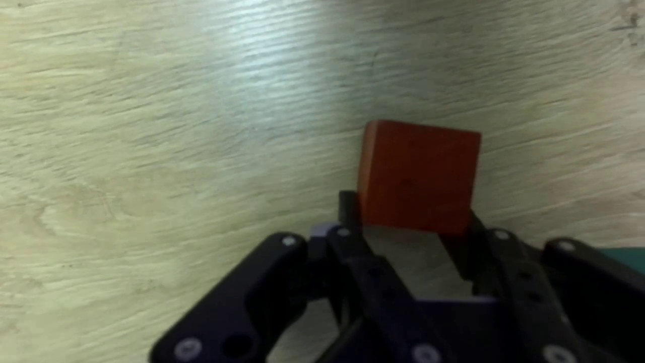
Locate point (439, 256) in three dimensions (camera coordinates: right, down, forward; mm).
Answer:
(56, 37, 183)

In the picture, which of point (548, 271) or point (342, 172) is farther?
point (342, 172)

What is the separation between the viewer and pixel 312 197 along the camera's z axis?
178 mm

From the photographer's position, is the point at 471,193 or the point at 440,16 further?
the point at 440,16

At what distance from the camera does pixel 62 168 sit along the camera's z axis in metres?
0.173

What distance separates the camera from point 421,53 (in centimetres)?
17.4

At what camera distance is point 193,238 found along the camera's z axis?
178mm

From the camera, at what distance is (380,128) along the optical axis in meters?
0.141

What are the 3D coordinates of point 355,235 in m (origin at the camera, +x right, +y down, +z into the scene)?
(0.010, 0.019, 0.130)

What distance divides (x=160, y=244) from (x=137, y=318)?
3.8cm

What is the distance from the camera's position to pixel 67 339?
179mm

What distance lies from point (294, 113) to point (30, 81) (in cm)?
12.1

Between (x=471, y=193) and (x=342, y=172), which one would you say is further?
(x=342, y=172)

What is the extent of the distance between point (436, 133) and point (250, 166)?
0.086 meters

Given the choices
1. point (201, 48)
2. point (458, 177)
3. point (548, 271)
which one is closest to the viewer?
point (548, 271)

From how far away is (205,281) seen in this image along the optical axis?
0.179 meters

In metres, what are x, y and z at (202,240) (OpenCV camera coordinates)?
(-0.059, 0.028, 0.178)

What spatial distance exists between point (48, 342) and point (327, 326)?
0.135 meters

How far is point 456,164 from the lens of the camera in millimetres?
139

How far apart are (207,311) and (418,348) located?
0.052m

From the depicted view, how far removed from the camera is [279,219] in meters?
0.178

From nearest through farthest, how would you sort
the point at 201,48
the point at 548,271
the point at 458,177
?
the point at 548,271, the point at 458,177, the point at 201,48

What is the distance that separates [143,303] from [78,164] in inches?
2.87
